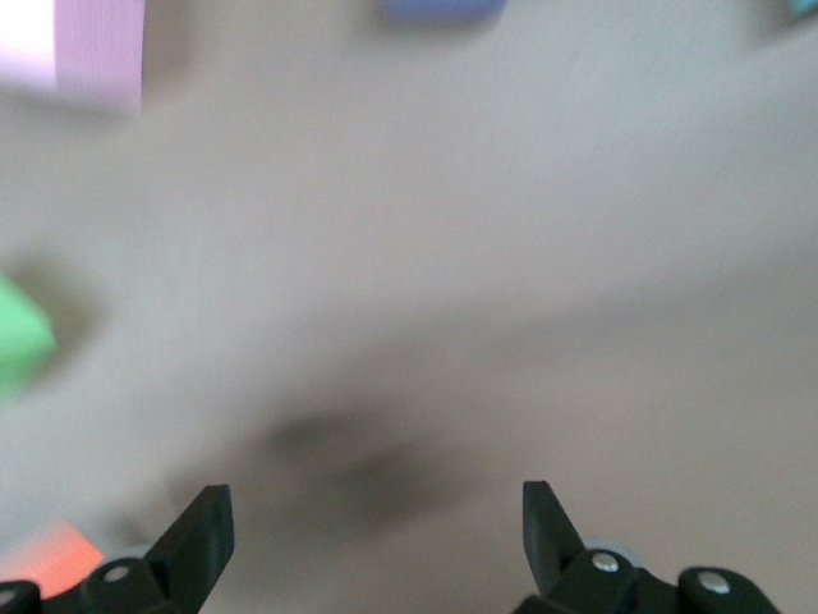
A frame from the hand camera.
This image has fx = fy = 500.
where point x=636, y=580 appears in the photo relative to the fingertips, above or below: below
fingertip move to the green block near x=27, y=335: left by 9.0 in; up by 1.0 in; forward by 5.8 in
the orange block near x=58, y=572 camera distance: 13.6 in
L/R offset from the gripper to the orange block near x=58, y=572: left by 9.3 in
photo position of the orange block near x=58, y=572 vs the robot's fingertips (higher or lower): lower
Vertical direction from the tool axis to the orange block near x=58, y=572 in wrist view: down
